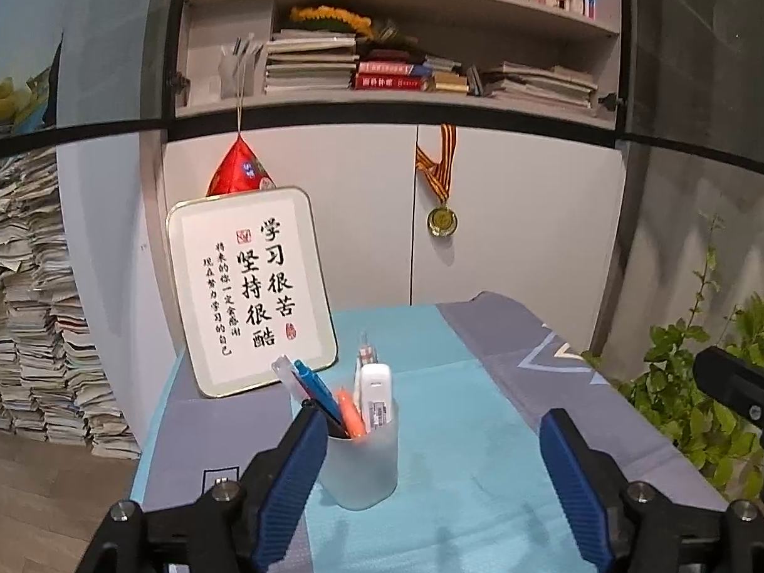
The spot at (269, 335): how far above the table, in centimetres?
5.5 cm
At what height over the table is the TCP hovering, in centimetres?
20.2 cm
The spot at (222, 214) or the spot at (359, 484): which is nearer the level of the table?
the spot at (359, 484)
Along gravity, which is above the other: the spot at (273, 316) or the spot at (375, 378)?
the spot at (375, 378)
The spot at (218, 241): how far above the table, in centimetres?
17.1 cm
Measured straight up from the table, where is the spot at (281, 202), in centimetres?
20.4 cm
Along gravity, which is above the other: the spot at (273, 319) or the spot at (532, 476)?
the spot at (273, 319)
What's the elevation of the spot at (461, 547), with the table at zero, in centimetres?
0.0 cm
